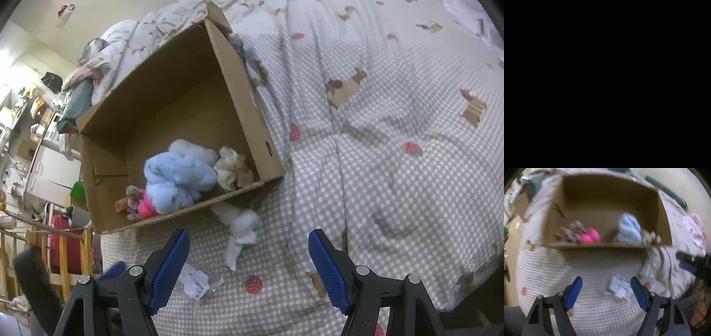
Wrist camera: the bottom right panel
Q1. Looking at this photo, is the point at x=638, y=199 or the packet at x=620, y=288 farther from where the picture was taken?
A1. The point at x=638, y=199

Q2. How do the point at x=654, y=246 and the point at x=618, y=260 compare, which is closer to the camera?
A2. The point at x=654, y=246

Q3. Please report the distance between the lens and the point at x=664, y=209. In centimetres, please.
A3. 15.3 centimetres

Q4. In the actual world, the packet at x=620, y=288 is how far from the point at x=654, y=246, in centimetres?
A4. 11.7 centimetres

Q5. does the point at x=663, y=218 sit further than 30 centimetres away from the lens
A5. No

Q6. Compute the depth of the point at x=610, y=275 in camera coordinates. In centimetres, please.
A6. 17.6 centimetres

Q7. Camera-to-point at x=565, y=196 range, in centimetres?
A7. 15.5 centimetres

